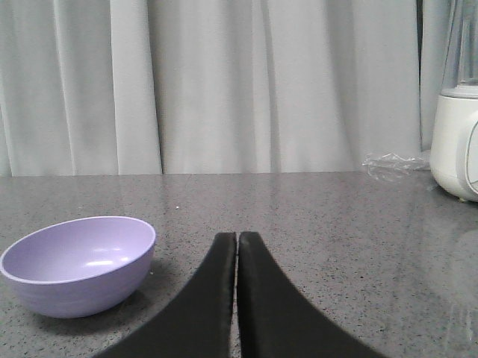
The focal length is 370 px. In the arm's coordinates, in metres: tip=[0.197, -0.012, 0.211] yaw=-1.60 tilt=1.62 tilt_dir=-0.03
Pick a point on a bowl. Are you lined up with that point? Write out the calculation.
Bowl: pixel (78, 265)
Spot straight below the gripper: below the picture
Error right in the picture ≈ -0.167 m
Error up in the picture ≈ 0.234 m
Picture right, in the arm's axes = (cos(yaw), sin(yaw)) = (cos(-1.60), sin(-1.60)) = (-0.029, -1.000)
Picture up, in the arm's axes = (-sin(yaw), cos(yaw)) = (1.000, -0.029)
Move = error right · picture right + error up · picture up = -0.167 · (-0.029, -1.000) + 0.234 · (1.000, -0.029) = (0.239, 0.160) m
New position = tip + move = (0.197, -0.012) + (0.239, 0.160) = (0.436, 0.148) m
Length of the move = √(0.239² + 0.160²) = 0.288 m
Lined up (within 0.02 m)? 0.288 ≥ 0.02, so no
